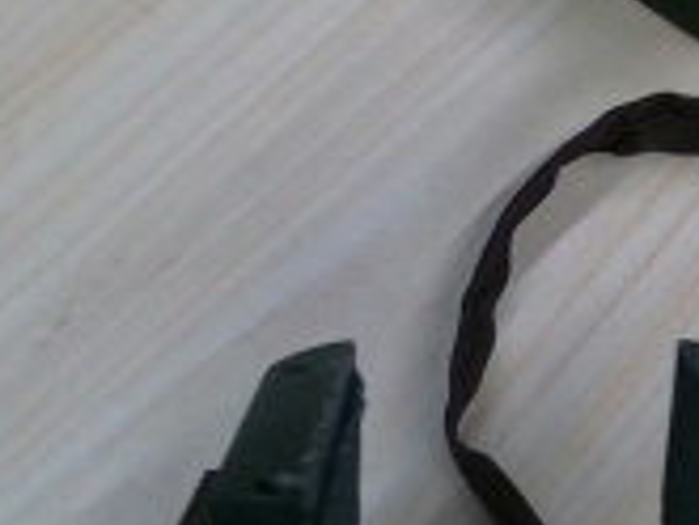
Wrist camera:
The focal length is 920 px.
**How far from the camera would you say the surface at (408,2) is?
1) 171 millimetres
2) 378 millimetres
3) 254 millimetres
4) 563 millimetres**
1

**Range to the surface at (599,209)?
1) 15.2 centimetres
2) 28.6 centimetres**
1

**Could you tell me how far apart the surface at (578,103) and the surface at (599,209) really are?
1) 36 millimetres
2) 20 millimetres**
2

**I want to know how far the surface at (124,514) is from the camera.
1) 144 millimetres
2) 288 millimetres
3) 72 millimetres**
1

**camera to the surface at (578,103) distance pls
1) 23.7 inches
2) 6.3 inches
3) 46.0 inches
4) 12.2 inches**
2

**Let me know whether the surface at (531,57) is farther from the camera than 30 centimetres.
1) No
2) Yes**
1

